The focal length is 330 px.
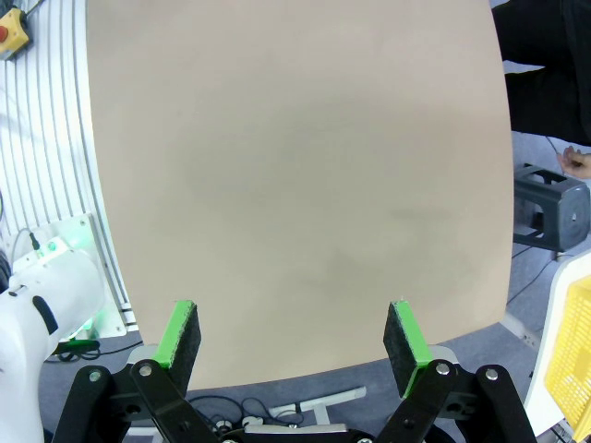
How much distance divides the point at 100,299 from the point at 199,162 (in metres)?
0.342

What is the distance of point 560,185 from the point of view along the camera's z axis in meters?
1.065

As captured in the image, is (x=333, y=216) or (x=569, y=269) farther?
(x=569, y=269)

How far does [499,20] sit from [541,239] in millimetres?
937

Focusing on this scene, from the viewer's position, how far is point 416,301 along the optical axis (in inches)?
18.75

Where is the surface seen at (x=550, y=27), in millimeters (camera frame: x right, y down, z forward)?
(569, -453, 490)

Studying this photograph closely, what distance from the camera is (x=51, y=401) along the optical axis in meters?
1.461

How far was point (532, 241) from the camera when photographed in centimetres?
121.2

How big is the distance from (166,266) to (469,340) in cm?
171.4

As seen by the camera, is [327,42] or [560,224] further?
[560,224]

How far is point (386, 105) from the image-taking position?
406mm

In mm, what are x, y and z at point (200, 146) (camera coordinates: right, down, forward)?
(-119, -101, 390)

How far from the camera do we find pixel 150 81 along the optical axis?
1.189 feet

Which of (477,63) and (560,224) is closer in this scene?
(477,63)

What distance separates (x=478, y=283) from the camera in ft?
1.593

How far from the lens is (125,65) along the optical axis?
1.154 feet

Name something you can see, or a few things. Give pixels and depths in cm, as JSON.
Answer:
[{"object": "bare table", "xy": [295, 185], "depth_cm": 41.6}]

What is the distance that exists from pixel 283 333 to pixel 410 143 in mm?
317
